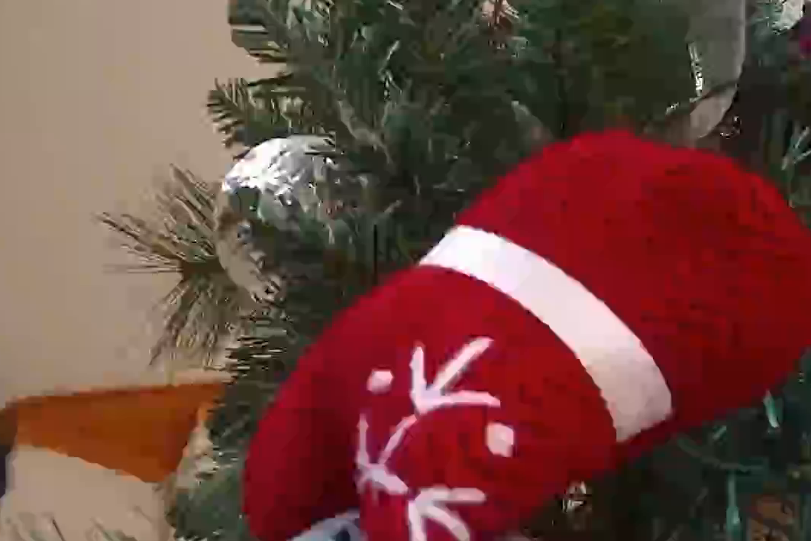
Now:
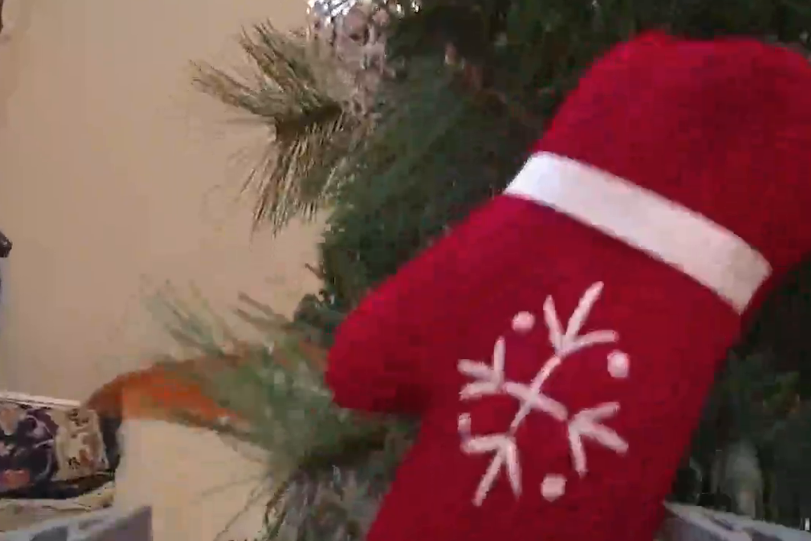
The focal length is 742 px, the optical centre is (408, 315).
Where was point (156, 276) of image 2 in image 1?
[68, 303]
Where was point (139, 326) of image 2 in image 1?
[43, 352]
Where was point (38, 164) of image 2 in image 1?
out of view
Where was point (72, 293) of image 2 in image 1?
out of view
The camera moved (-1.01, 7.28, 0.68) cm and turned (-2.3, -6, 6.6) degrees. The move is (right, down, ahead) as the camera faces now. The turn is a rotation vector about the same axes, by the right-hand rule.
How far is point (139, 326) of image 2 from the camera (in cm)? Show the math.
Match in image 1: (43, 352)
Lens distortion: too large to triangulate
Depth ≈ 166.9 cm
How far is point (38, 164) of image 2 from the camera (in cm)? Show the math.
Match in image 1: out of view, so can't triangulate
Depth ≈ 143.1 cm
